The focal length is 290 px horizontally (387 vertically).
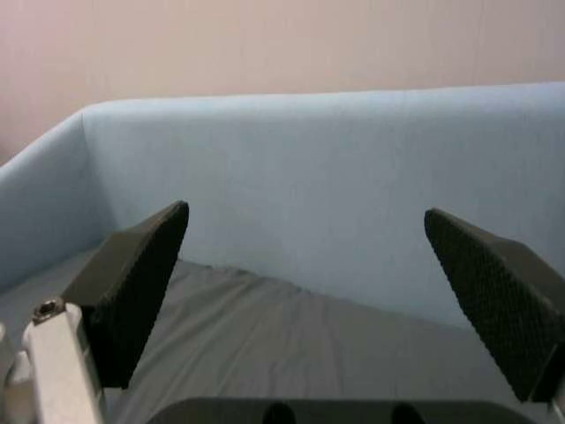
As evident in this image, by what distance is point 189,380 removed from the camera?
471 millimetres

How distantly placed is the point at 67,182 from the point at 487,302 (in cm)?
105.7

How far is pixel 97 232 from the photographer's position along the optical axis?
0.953 metres

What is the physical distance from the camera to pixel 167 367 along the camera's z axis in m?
0.492

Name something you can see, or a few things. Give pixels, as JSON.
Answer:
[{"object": "pale blue backrest", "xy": [309, 149]}]

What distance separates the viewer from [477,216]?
564mm

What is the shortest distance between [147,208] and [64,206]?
9.61 inches

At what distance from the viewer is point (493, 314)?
0.087 meters

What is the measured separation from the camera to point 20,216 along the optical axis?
778mm

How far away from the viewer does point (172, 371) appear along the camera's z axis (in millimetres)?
485

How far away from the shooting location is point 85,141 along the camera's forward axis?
89.7 centimetres

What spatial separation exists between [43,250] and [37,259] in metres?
0.023

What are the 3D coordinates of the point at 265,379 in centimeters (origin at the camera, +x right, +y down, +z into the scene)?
(-2.4, 20.3, 46.6)

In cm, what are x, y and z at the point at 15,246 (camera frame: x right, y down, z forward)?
(-72.0, 6.9, 77.3)
